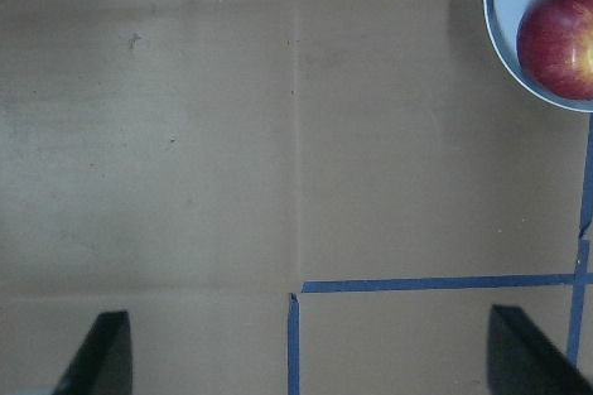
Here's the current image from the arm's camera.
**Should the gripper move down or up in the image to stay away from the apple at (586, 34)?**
Down.

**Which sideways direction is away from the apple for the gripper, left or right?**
Left.

